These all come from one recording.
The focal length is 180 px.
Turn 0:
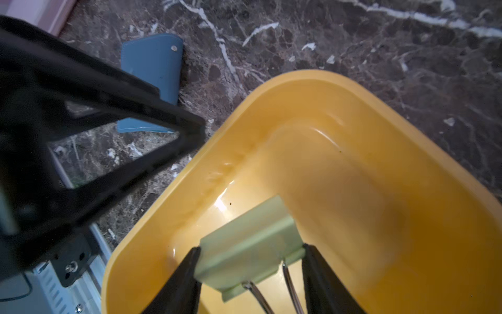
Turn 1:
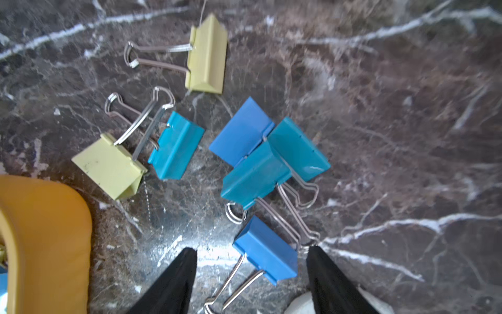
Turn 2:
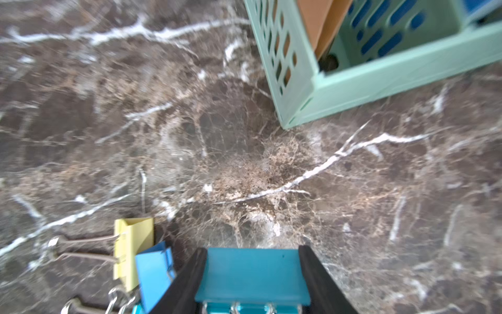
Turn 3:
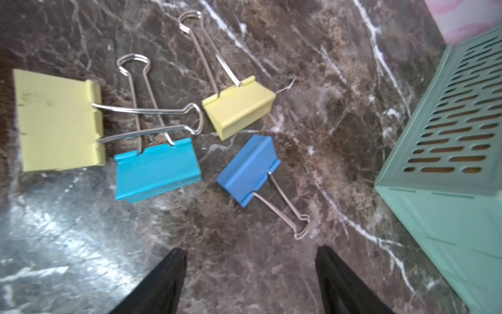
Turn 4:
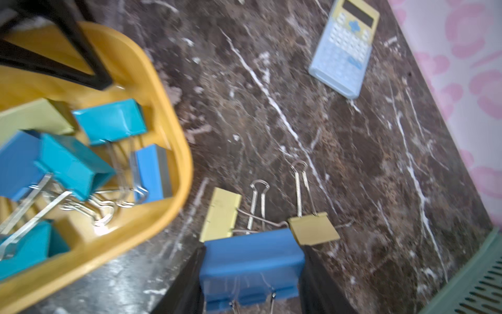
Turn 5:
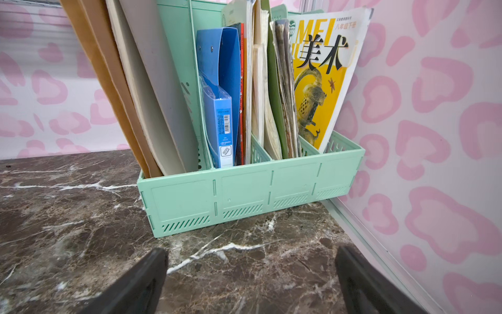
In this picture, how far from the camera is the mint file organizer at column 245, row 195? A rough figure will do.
0.25 m

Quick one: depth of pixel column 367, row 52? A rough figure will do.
0.31 m

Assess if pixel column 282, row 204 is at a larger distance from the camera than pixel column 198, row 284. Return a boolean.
true

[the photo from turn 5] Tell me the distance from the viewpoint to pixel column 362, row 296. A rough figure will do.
0.08 m

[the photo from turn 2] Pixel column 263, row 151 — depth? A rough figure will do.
0.17 m

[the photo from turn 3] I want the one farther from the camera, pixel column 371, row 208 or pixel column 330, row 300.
pixel column 371, row 208

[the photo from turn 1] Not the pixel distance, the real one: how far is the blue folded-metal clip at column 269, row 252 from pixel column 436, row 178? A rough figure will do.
0.16 m

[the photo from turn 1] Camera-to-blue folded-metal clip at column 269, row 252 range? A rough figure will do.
0.14 m

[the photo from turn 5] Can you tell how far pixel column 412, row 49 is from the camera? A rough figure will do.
0.25 m

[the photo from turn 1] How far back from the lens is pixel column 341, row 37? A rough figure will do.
0.16 m

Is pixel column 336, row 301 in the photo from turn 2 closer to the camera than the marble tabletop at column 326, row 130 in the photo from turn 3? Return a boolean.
true

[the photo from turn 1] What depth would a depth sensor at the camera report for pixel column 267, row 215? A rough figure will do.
0.16 m

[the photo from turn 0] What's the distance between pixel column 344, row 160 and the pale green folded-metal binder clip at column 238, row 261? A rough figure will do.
0.12 m

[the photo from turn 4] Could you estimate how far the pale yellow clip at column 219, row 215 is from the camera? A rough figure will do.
0.18 m

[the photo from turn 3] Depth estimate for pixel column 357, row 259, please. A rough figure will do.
0.19 m

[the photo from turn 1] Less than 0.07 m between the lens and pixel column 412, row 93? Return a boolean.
false

